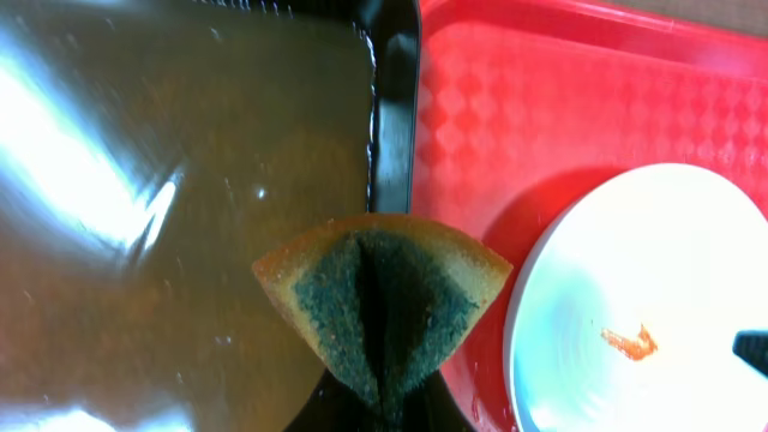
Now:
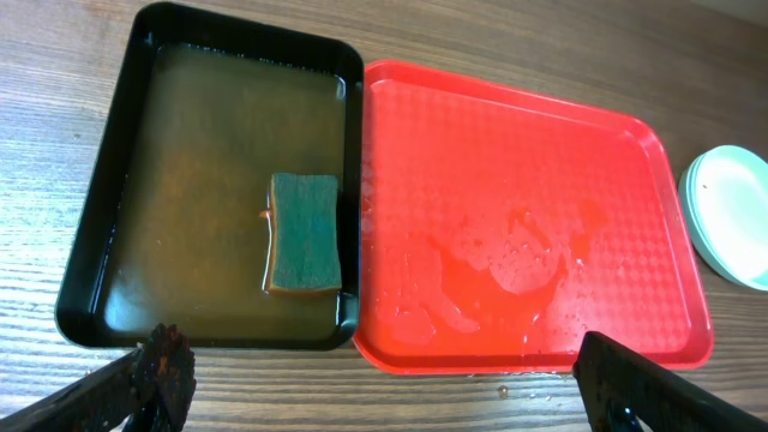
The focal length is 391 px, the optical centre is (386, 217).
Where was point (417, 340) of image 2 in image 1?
out of view
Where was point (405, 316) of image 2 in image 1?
out of view
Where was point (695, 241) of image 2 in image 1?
out of view
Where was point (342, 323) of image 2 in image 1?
out of view
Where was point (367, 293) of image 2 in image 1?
out of view
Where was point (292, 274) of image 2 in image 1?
out of view
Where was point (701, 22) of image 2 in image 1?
out of view
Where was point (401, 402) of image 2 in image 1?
out of view
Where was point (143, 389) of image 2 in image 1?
on the gripper
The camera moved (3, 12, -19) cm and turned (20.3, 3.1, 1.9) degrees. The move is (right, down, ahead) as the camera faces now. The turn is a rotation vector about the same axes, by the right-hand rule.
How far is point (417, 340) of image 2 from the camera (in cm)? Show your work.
In image 1: out of view, so can't triangulate
Depth by eye ≈ 32.6 cm
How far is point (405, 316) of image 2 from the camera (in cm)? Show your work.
In image 1: out of view, so can't triangulate
Depth by eye ≈ 33.0 cm
